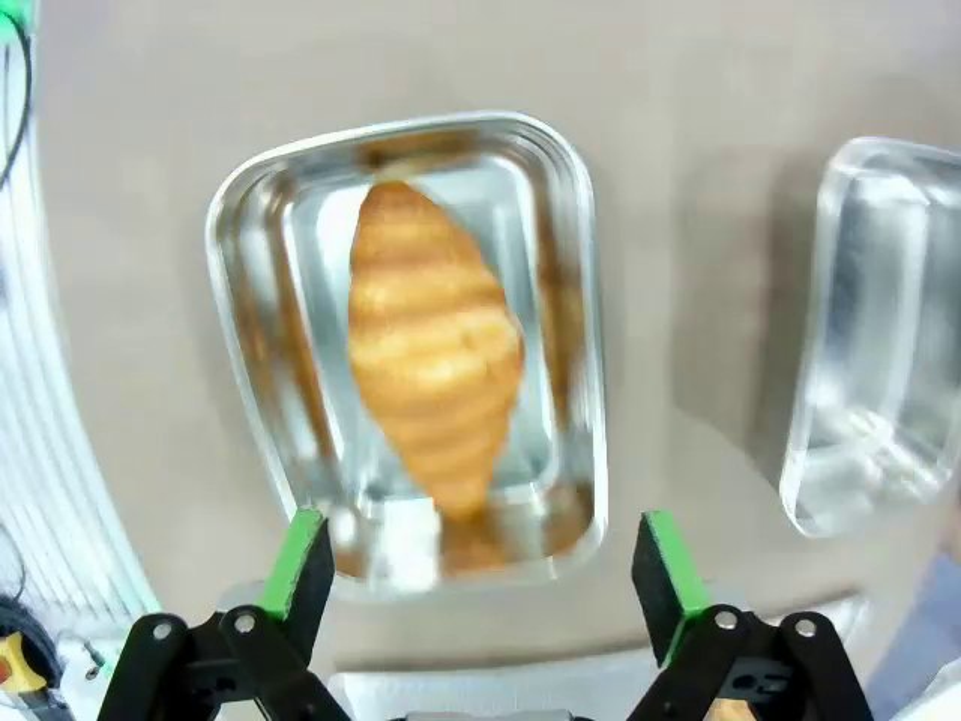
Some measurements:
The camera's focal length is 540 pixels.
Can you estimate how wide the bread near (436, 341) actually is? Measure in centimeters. 7 centimeters wide.
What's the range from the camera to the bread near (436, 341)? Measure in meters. 0.20 meters, roughly.
